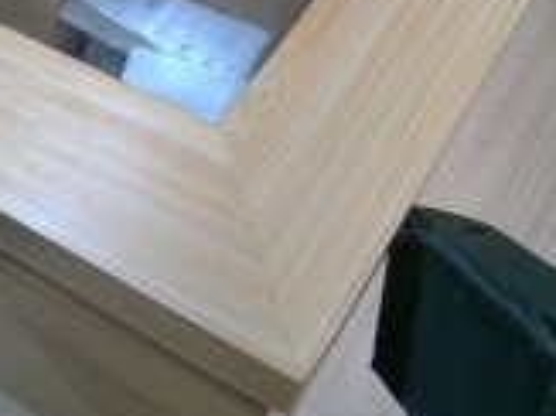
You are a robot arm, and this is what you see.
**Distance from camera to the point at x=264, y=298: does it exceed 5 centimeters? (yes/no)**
yes

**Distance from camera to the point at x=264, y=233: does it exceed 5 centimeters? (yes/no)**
yes

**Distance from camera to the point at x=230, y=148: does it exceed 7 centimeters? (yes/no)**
yes

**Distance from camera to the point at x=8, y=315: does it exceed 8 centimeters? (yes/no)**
yes

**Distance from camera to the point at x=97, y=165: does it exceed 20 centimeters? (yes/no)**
no

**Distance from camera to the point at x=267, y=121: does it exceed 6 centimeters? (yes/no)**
yes

